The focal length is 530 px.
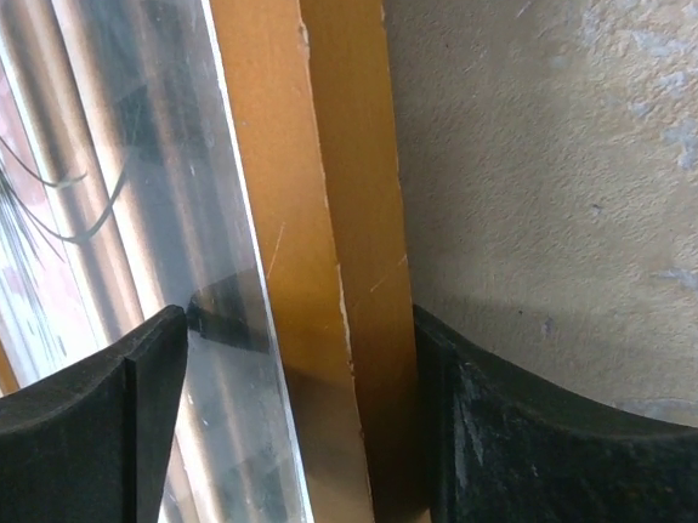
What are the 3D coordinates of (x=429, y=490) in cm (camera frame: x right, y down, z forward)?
(1.8, 5.2, 12.2)

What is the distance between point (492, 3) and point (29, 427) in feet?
0.37

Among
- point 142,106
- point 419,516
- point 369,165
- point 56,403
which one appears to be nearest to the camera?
point 56,403

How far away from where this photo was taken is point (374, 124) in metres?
0.10

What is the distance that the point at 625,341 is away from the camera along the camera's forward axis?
0.12 metres

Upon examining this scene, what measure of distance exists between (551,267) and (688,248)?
26 millimetres

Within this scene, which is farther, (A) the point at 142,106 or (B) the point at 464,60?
(A) the point at 142,106

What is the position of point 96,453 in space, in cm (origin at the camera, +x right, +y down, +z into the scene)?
(-4.0, 3.0, 7.9)

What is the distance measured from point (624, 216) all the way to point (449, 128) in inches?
1.64

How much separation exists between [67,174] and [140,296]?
0.05 metres

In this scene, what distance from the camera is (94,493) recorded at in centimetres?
7.8

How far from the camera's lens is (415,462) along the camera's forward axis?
0.394 feet

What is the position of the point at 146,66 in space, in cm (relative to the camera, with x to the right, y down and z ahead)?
(-5.5, -5.3, 13.8)

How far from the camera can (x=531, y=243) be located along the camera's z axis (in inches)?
5.00

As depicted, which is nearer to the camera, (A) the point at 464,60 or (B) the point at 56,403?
(B) the point at 56,403

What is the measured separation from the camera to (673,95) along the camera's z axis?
0.334ft

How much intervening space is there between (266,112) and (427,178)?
53mm

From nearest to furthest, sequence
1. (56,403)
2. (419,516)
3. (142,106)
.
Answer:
(56,403)
(419,516)
(142,106)

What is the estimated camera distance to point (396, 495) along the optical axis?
0.12 meters

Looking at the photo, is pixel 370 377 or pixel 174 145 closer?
pixel 370 377

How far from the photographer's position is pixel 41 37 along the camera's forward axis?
6.39 inches

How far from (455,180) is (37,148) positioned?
155 mm

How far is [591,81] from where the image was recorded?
0.353ft
